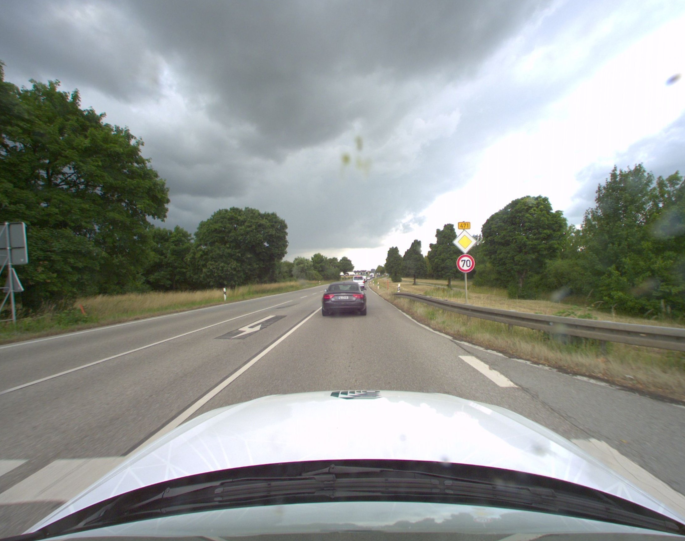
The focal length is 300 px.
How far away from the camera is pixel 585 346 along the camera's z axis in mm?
5064

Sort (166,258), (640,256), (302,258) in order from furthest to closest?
(302,258)
(166,258)
(640,256)

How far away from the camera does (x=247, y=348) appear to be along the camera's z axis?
677 centimetres

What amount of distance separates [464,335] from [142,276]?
1723 inches

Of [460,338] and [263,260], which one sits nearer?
[460,338]

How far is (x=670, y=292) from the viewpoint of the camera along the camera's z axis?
1641 centimetres

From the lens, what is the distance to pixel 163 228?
41604 millimetres

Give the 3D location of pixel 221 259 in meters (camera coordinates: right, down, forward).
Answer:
(-13.27, -1.22, 33.54)

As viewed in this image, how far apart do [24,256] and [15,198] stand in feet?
20.6

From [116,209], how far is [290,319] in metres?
12.5

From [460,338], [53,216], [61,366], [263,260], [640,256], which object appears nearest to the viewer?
[61,366]

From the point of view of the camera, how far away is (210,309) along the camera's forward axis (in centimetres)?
1611

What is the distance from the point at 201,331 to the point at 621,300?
23.7 meters

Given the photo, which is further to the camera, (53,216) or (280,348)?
(53,216)

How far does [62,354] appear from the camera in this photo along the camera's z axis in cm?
654

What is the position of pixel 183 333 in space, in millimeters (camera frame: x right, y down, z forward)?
(-4682, 1824, 8954)

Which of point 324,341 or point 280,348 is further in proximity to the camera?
point 324,341

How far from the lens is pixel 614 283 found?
1896 centimetres

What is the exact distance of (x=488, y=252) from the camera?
3043cm

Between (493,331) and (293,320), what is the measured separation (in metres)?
6.81

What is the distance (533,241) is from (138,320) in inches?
1164

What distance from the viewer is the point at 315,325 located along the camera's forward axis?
9.81 m

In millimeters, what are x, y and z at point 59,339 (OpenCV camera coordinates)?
(-7618, 1845, 8313)
